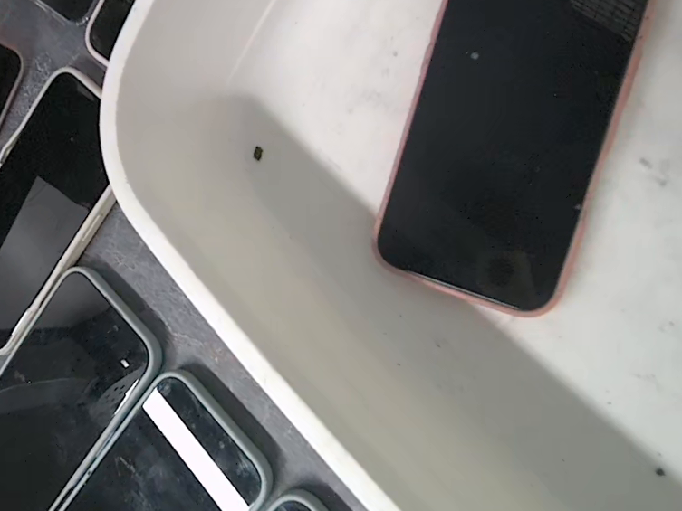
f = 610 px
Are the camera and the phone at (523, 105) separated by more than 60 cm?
No
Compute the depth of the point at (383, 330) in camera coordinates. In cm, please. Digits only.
28.0
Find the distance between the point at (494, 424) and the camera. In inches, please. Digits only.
10.7
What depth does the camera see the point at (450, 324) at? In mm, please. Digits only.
274
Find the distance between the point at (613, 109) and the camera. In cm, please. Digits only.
25.6
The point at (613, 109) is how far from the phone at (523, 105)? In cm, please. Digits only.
3.1
